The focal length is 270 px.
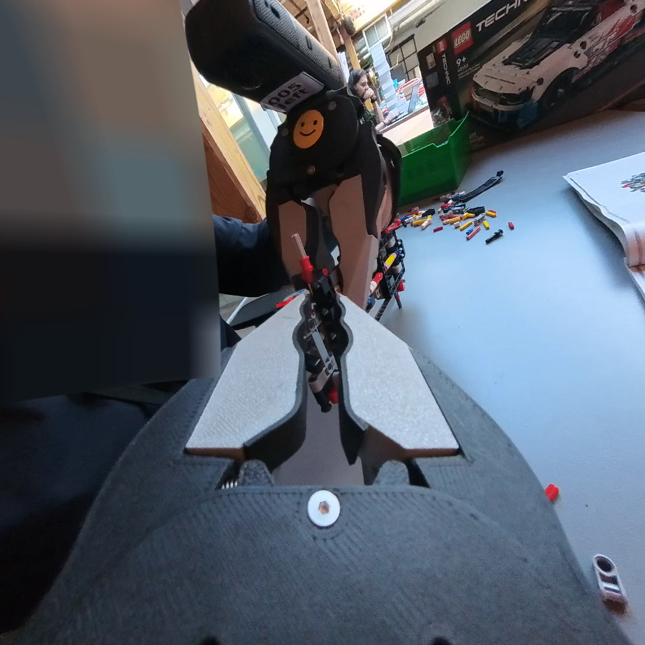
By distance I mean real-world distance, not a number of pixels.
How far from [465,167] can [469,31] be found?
10.55 inches

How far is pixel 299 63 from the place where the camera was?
150 mm

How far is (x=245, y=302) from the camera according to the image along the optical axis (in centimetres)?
72.3

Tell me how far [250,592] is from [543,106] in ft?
2.908

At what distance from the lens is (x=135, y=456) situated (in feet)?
0.203

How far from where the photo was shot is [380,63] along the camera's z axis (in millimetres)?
3710

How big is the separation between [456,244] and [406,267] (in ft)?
0.257

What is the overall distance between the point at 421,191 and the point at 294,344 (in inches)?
25.26

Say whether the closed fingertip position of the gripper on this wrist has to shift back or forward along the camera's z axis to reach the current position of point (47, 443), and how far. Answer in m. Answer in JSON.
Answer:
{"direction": "forward", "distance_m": 0.059}

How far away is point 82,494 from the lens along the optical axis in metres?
0.212

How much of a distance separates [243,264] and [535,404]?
405 mm

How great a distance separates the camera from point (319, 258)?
221 millimetres

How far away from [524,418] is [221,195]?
1.160 meters

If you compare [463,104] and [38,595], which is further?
[463,104]

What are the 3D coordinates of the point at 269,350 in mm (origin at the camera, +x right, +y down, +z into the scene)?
(-19, 10, 94)

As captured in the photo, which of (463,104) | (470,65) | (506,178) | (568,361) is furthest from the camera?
(463,104)

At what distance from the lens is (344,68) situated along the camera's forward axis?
168.72 inches

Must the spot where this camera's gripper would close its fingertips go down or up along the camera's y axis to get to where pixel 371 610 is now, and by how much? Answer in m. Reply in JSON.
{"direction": "down", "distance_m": 0.055}

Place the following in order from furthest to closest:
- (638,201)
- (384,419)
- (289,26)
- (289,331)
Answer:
(638,201)
(289,26)
(289,331)
(384,419)

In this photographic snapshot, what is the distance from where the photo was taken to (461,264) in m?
0.359

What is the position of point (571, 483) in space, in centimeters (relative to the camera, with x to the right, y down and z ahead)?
(13.7, 8.9, 14.9)

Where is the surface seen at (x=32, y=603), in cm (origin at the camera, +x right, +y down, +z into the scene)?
(-21.9, 21.2, 20.4)

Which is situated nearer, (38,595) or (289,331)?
(289,331)

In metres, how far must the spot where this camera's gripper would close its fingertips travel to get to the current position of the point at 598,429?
0.183

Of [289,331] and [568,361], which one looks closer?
[289,331]

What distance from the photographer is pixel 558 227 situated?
0.325 m

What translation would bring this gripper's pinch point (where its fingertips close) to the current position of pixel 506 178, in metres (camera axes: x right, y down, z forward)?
(0.341, -0.252, 0.348)
